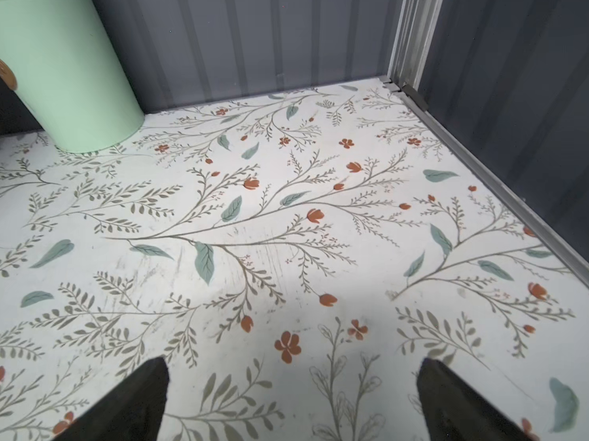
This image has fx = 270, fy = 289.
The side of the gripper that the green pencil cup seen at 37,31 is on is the left.
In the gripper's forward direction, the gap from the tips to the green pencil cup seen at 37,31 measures 0.221 m.
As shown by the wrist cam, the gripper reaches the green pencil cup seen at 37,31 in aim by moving up.
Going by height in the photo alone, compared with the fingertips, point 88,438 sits lower.
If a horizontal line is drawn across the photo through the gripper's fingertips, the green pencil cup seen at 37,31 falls above it.
